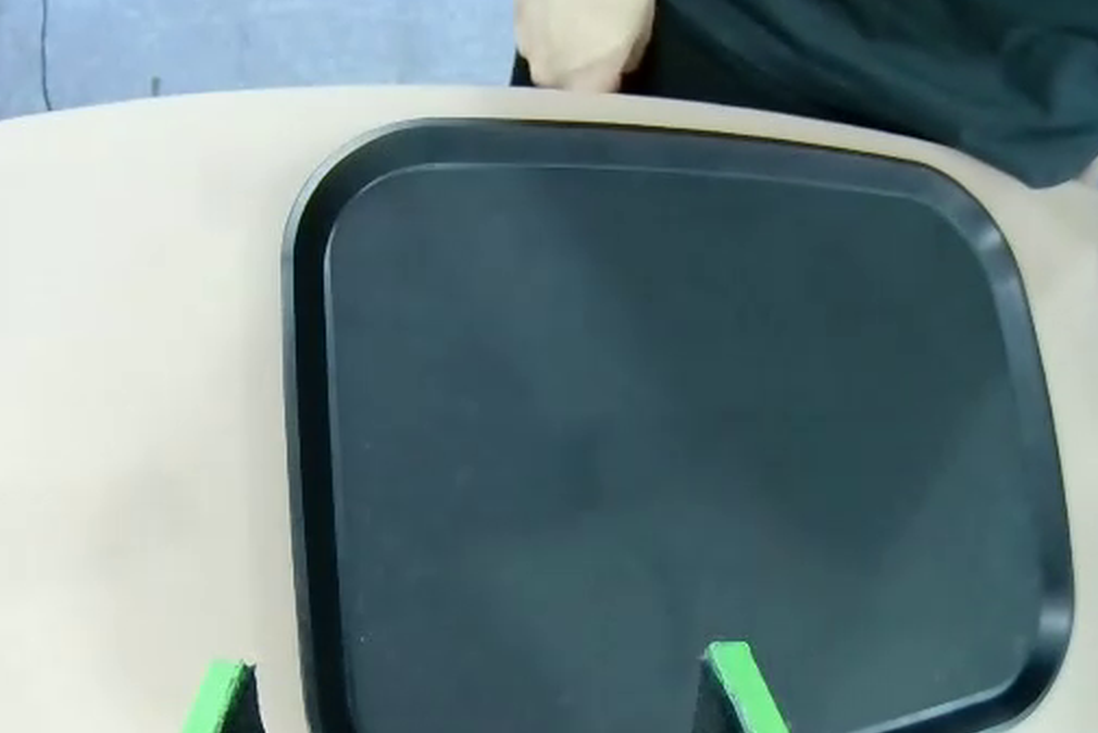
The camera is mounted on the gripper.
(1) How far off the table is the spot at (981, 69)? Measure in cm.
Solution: 4.8
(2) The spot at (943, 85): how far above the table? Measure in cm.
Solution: 2.9
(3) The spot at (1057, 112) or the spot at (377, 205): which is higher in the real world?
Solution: spot at (1057, 112)
